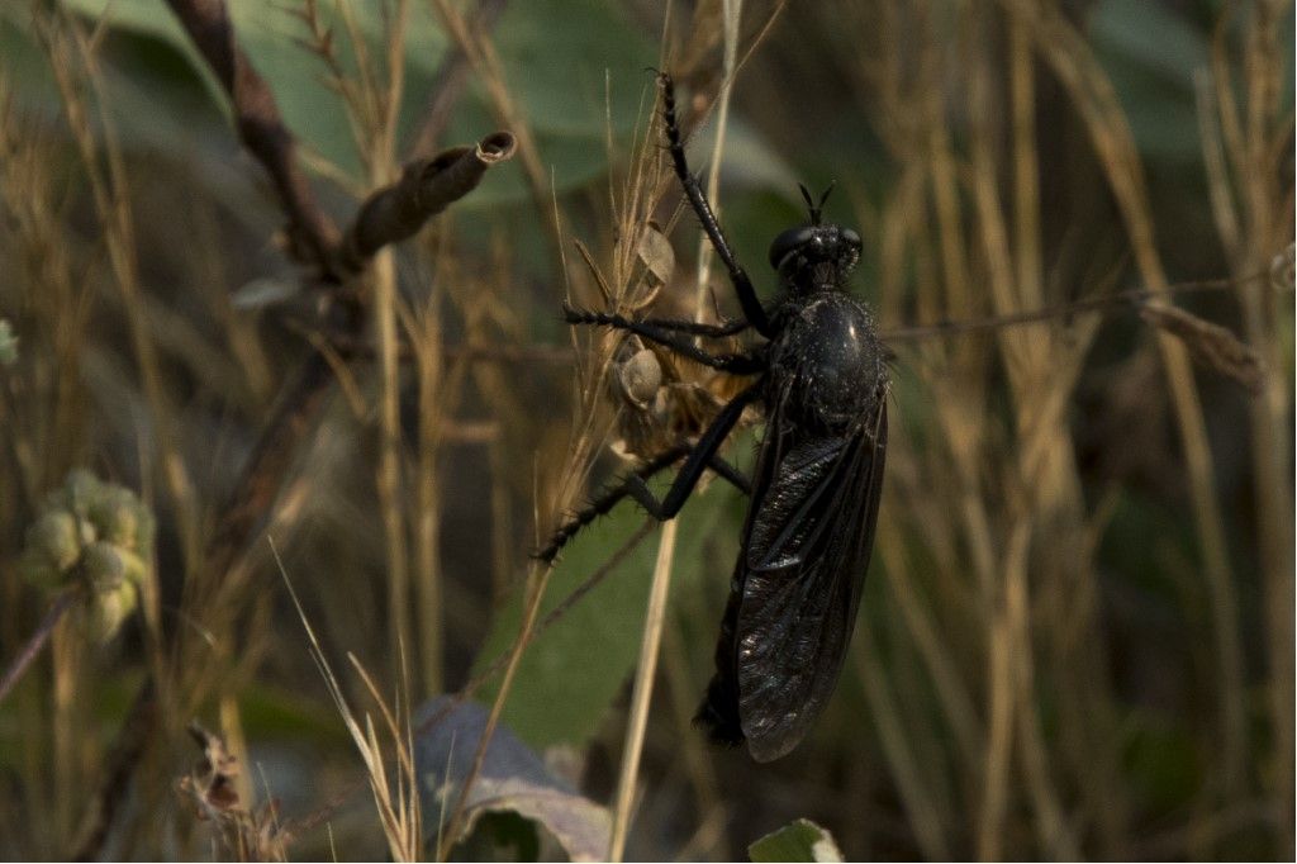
Distance of the black fly seen at x=789, y=474 from the lens?
1) 199 millimeters
2) 126 millimeters
2) 126 millimeters
By how much does the camera's distance to the spot at x=1296, y=530 exceed its distance to the green leaf seen at x=597, y=622?
1) 13 millimeters
2) 27 millimeters
2) 27 millimeters
what depth is the spot at x=209, y=9 at
1) 121 millimeters
2) 58 millimeters
3) 84 millimeters
1) 121 millimeters
From this vantage point, how far off is the spot at x=545, y=104?
1) 77 millimeters
2) 151 millimeters
3) 39 millimeters
4) 294 millimeters
2) 151 millimeters
The spot at x=803, y=332 — depth?
1) 47 millimeters
2) 78 millimeters
3) 215 millimeters
4) 130 millimeters
4) 130 millimeters
Using depth, how far is the black fly seen at x=789, y=474 from the green leaf seen at x=597, y=622 in millimeters?
14 millimeters.
